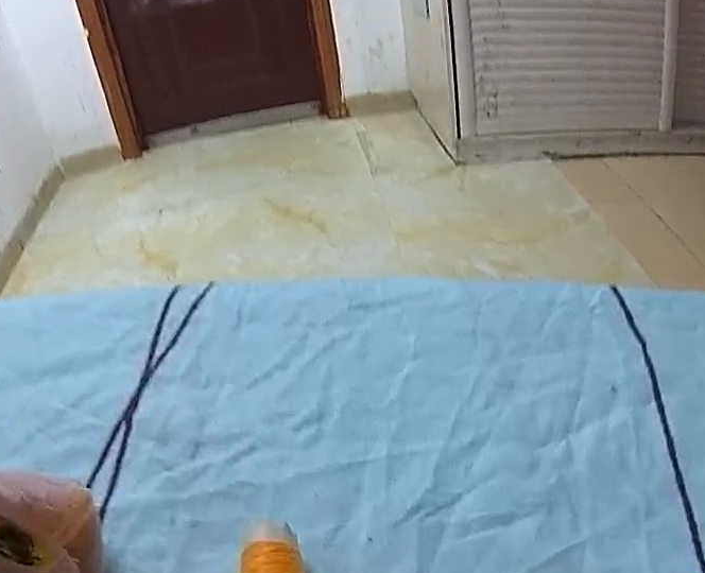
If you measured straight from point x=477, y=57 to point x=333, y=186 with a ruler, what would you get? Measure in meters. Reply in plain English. About 0.61 m, straight-line.
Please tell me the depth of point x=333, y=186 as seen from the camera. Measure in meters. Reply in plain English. Point x=333, y=186 sits about 2.04 m away.
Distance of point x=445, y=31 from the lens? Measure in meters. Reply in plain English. It's roughly 1.86 m from the lens.
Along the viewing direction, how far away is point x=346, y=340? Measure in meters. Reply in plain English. About 0.22 m from the camera.
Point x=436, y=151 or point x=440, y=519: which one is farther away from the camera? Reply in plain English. Point x=436, y=151.
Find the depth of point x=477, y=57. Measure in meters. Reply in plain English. Roughly 1.89 m.
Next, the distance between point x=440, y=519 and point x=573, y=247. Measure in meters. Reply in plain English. roughly 1.59 m
